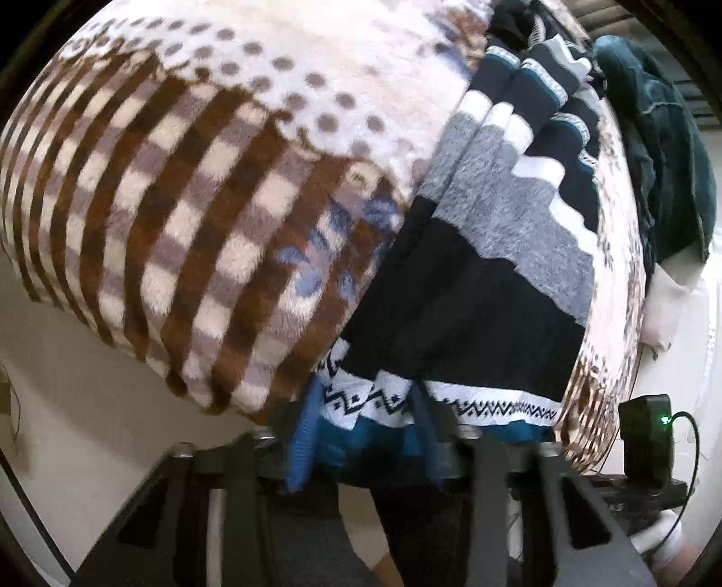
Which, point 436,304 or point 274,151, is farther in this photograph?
point 436,304

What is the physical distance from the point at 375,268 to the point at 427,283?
0.084ft

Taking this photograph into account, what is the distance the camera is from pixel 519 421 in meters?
0.127

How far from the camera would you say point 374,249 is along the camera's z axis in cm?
12.9

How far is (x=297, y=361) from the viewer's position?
0.126 meters

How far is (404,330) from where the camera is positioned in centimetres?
12.7

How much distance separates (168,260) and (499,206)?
17.7 centimetres

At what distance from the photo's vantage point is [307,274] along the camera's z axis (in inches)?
4.61

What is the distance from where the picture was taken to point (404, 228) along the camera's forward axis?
132mm

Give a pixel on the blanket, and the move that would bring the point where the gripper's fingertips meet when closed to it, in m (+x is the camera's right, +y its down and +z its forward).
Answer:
(181,217), offset (-0.074, -0.072, -0.037)

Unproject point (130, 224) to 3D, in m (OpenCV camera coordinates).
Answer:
(-0.099, -0.036, 0.084)

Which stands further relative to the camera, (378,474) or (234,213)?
(378,474)

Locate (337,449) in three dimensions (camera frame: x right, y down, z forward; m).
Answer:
(-0.011, 0.071, 0.125)

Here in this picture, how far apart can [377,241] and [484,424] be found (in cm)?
11.0

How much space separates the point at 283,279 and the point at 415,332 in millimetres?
64

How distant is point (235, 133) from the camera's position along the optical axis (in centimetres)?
9.4

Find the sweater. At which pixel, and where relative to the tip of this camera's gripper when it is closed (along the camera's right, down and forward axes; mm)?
(488, 289), offset (69, -44, 8)

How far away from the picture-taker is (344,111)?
4.41 inches

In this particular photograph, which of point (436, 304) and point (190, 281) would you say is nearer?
point (190, 281)
